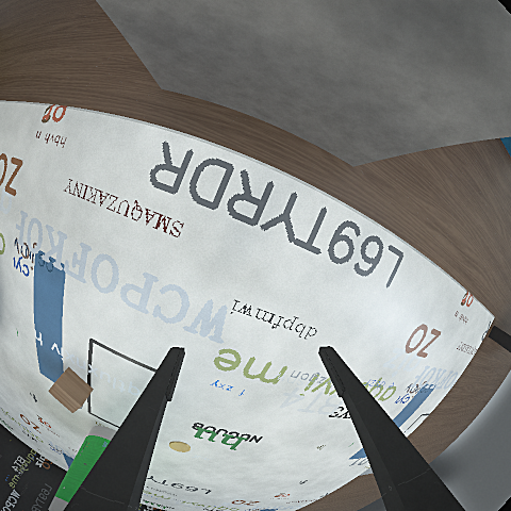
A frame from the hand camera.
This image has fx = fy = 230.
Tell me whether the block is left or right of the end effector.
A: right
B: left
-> B
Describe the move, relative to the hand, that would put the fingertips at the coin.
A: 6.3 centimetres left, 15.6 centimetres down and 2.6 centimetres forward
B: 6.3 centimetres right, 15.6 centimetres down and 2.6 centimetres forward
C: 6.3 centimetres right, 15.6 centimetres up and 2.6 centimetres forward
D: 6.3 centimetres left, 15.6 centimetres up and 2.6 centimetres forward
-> A
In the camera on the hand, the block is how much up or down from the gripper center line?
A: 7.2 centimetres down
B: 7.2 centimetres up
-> A
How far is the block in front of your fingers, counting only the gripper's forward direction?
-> 1.2 centimetres.
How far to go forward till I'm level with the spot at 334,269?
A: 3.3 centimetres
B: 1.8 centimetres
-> A
